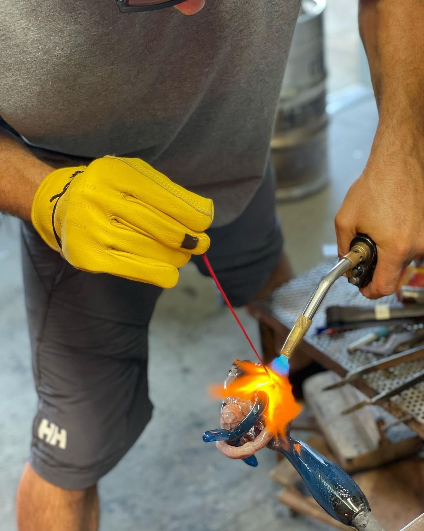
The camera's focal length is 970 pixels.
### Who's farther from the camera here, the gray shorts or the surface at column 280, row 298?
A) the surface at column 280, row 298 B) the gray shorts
A)

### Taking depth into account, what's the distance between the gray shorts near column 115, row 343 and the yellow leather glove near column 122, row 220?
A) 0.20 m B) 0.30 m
B)

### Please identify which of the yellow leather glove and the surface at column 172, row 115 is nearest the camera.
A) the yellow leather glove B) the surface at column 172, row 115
A)

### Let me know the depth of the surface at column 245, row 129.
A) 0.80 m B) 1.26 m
B)

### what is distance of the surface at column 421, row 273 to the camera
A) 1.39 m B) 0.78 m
A)

